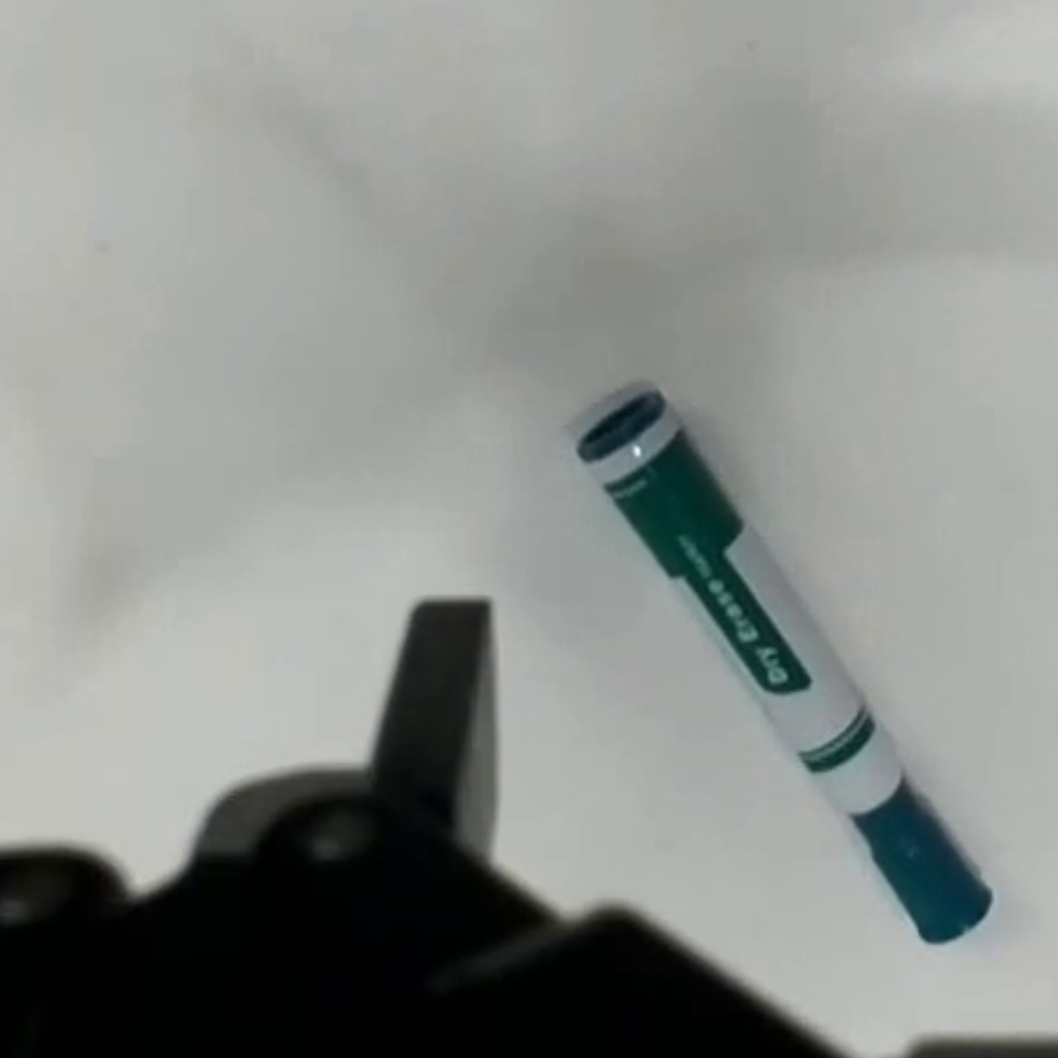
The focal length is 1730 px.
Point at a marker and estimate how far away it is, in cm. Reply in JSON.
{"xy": [780, 657], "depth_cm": 35.6}
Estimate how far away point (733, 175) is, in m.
0.334
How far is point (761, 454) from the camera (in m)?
0.353
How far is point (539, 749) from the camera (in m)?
0.379
